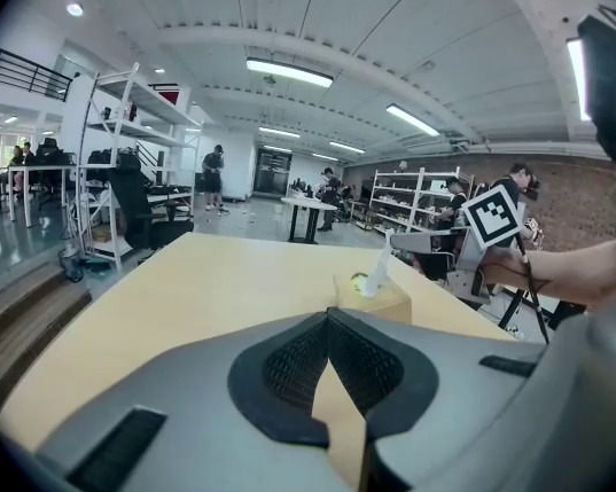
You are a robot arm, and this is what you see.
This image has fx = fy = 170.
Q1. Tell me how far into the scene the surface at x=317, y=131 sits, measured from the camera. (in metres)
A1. 4.50

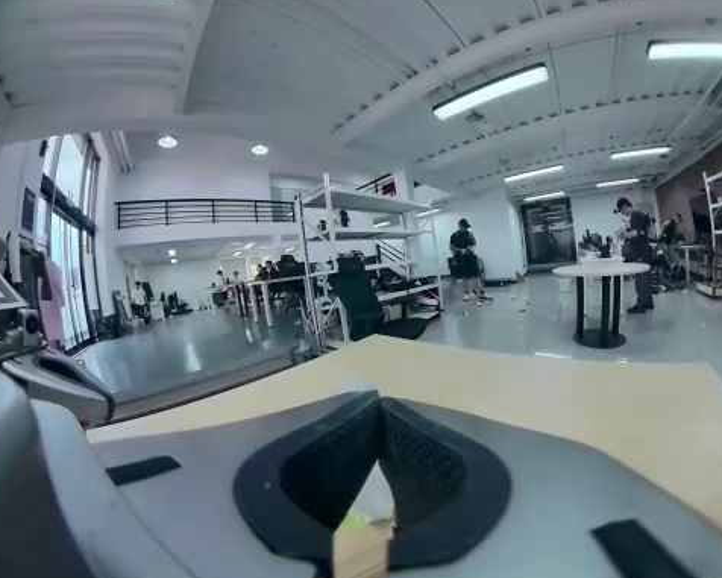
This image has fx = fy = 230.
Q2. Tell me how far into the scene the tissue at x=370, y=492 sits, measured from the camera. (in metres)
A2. 0.24

